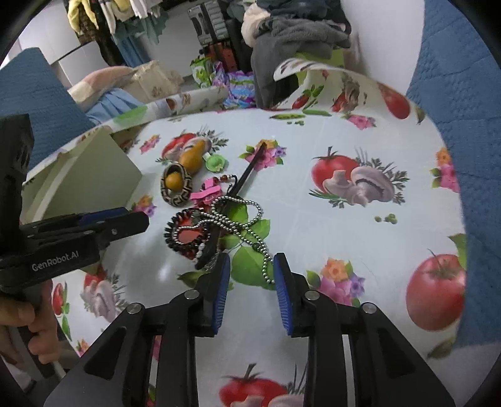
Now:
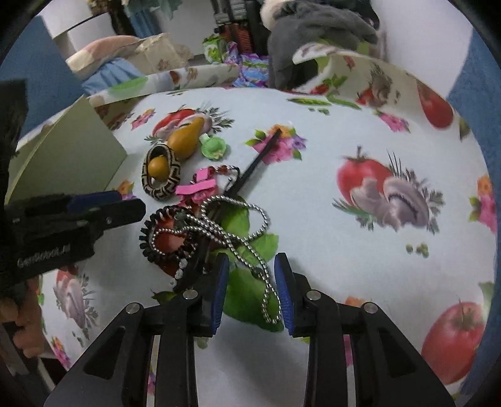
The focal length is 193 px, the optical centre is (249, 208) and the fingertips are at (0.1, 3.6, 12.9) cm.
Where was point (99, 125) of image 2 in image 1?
[117, 152]
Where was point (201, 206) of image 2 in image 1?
[211, 205]
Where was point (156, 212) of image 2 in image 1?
[176, 215]
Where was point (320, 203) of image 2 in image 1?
[300, 194]
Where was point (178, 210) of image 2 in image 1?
[193, 211]
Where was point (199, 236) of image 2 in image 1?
[211, 227]
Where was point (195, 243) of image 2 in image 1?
[208, 233]
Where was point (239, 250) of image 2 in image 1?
[242, 234]
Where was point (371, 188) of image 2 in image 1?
[340, 177]
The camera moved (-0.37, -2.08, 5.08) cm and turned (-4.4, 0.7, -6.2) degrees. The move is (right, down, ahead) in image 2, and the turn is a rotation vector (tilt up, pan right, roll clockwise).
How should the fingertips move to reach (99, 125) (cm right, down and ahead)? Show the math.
Match in image 1: (117, 152)
Lens distortion: too large to triangulate
Estimated depth ≈ 16.0 cm
Right of the camera ≈ -17.7 cm
Down from the camera ≈ -9.8 cm
Offset = (right, down, depth) − fingertips = (-17.7, -9.8, 16.0) − (0.1, 3.6, 12.9) = (-17.8, -13.4, 3.1) cm
Between the fingers? no
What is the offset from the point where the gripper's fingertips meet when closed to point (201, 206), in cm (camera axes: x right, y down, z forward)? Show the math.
Match in image 1: (211, 205)
Lens distortion: small
Corrected for the turn = (211, 205) rotated by (4.4, -0.7, 6.2) degrees = (210, 186)
Disparity in y = 186 − 206 = -20 px
Pixels from centre = 186 − 208 = -22 px
Depth = (focal length × move down − pixels from centre × move ahead) / disparity = (193 × (-2.08) − (-22) × 5.08) / (-20) = (-401.44 − (-111.76)) / (-20) = -289.68 / (-20) = 14.5 cm
Right of the camera = (x − centre x) × depth / focal length = (201 − 249) × 14.5 / 193 = -3.6 cm
Down from the camera = (y − centre y) × depth / focal length = (206 − 208) × 14.5 / 193 = -0.2 cm
Offset = (right, down, depth) − fingertips = (-3.6, -0.2, 14.5) − (0.1, 3.6, 12.9) = (-3.7, -3.8, 1.6) cm
Between the fingers? no
